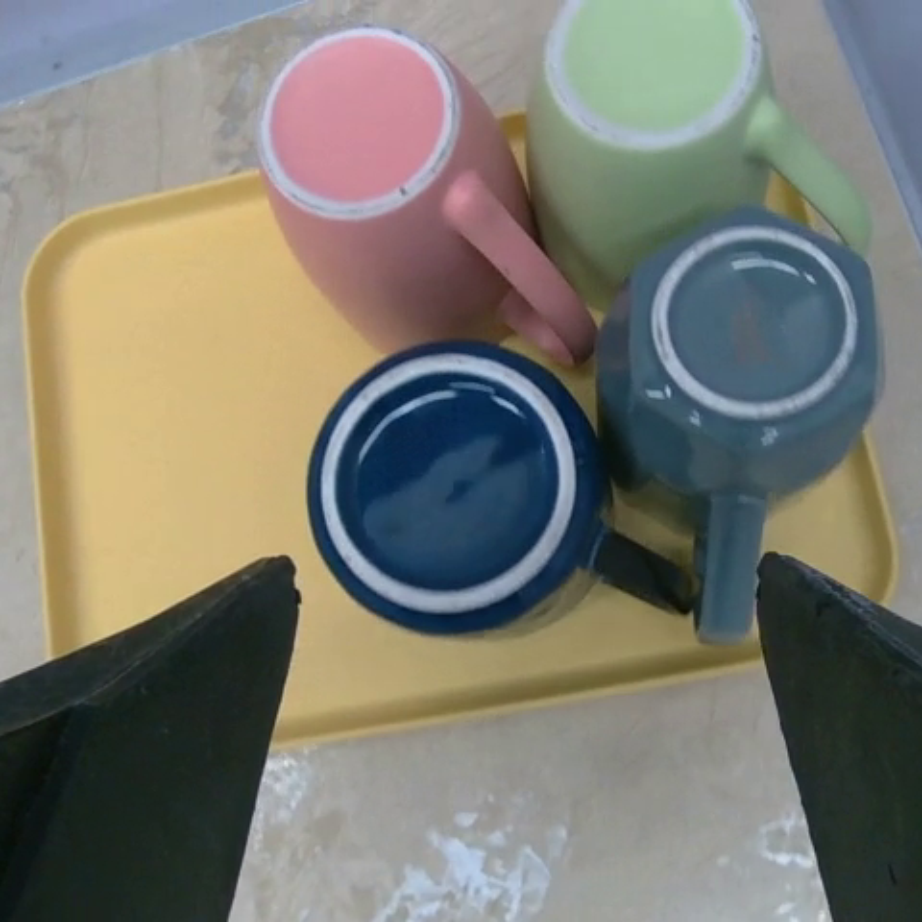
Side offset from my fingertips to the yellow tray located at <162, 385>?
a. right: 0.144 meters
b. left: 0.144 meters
b
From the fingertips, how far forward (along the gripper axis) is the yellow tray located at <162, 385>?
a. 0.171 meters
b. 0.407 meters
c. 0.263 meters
a
